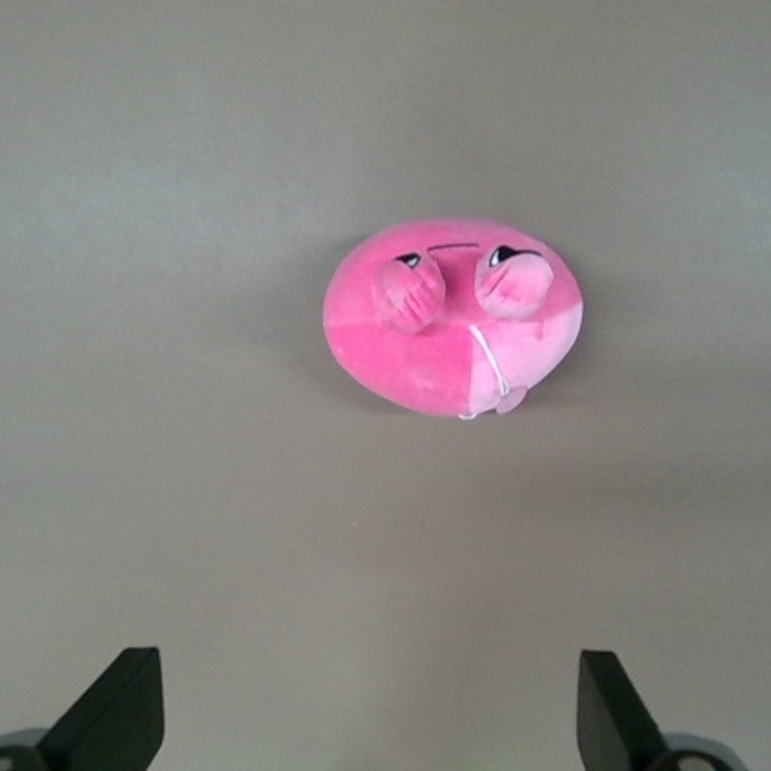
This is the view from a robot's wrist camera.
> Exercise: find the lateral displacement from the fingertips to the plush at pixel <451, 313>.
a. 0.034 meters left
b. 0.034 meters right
b
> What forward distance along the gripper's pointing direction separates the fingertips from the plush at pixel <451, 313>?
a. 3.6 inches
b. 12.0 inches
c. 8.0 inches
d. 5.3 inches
b
